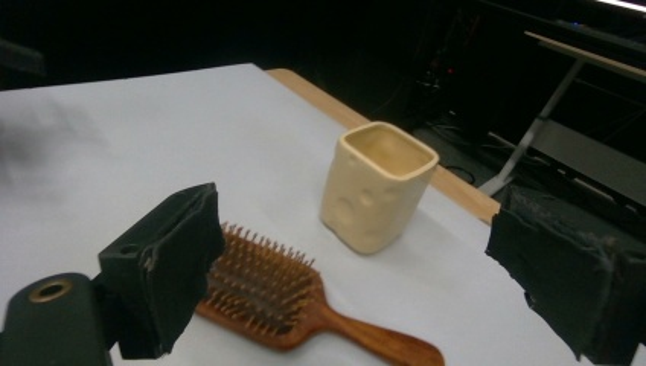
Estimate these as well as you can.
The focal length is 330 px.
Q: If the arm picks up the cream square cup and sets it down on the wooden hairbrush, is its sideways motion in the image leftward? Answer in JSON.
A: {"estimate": "yes"}
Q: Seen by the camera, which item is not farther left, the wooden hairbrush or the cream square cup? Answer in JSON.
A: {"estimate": "the cream square cup"}
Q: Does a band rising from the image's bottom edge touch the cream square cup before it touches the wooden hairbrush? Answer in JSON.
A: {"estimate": "no"}
